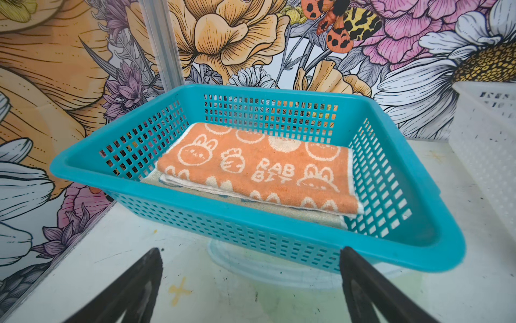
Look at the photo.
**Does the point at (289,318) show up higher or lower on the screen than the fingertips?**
lower

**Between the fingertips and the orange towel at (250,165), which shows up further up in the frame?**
the orange towel at (250,165)

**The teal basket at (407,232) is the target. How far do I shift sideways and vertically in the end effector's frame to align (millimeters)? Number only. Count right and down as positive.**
[+120, +23]

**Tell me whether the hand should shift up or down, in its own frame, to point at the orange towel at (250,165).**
down

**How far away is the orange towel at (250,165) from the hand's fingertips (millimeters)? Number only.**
170

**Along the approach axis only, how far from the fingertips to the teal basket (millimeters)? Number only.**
36

